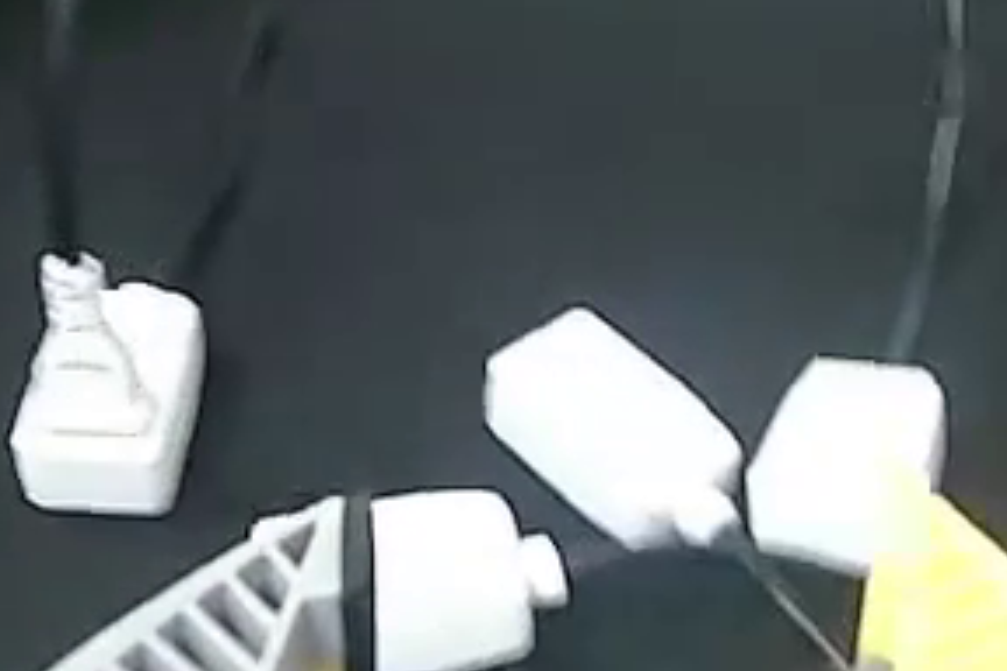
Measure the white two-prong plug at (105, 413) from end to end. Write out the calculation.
Real size: about 4.9 cm
Endpoints: (88, 513), (127, 285)
Size in the image = sqrt((127 - 88)^2 + (513 - 285)^2) = 231 px
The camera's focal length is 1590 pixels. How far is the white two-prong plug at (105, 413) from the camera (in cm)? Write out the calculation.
Distance = focal length * real size / size in the image = 1590 * 4.9 / 231 = 33.7 cm
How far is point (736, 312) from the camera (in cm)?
35.6
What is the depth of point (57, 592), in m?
0.304
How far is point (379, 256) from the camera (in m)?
0.369
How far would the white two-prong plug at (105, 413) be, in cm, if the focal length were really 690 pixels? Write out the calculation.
Distance = focal length * real size / size in the image = 690 * 4.9 / 231 = 14.6 cm
